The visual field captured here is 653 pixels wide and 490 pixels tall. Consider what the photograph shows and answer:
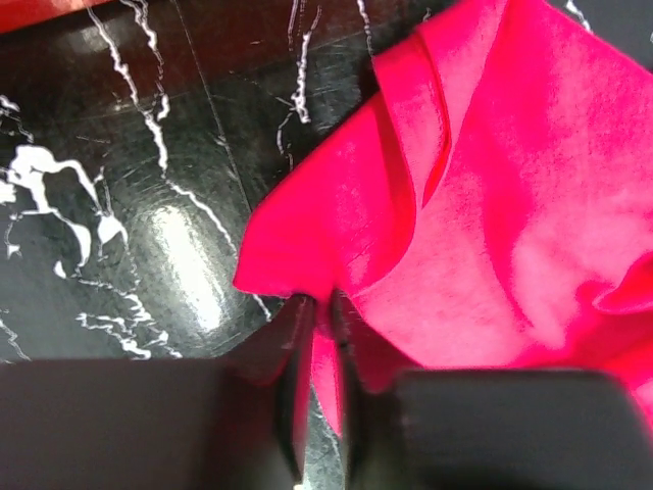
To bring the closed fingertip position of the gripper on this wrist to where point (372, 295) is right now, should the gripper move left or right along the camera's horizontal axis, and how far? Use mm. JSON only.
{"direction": "right", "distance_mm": 19}

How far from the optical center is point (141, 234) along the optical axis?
0.462ft

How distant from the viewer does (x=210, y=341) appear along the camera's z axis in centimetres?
15.6

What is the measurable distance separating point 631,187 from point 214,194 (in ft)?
0.498

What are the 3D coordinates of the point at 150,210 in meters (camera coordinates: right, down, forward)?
(-0.062, -0.013, 0.139)

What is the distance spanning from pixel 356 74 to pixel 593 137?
8.4 centimetres

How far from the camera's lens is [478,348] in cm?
16.3

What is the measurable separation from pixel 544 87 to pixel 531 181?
0.102ft

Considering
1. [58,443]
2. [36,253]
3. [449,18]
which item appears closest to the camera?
[58,443]

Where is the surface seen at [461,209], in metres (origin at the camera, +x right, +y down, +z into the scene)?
(0.049, -0.014, 0.145)

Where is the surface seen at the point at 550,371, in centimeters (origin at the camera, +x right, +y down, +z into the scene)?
(2.0, 1.1, 3.5)

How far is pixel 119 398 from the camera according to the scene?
0.032m

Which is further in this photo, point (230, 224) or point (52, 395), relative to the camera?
point (230, 224)

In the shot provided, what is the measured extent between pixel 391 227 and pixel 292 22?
2.92 inches

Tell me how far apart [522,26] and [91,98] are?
0.138 metres

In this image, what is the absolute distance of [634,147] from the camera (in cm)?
13.9

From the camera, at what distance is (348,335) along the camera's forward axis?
0.327ft

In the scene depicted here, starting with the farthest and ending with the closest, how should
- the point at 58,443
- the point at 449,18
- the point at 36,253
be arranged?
1. the point at 36,253
2. the point at 449,18
3. the point at 58,443

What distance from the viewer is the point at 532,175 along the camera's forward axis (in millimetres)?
140

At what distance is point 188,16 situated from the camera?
4.83 inches

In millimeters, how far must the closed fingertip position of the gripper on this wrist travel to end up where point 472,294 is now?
59

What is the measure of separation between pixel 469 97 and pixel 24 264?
0.161 meters

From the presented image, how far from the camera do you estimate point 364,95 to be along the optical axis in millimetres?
136

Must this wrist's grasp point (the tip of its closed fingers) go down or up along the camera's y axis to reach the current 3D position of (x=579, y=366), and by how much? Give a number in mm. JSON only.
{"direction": "down", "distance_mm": 30}

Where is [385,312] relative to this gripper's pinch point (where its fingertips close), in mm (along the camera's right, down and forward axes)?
(24, 5, 4)

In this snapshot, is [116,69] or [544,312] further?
[544,312]

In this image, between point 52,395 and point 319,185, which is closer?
point 52,395
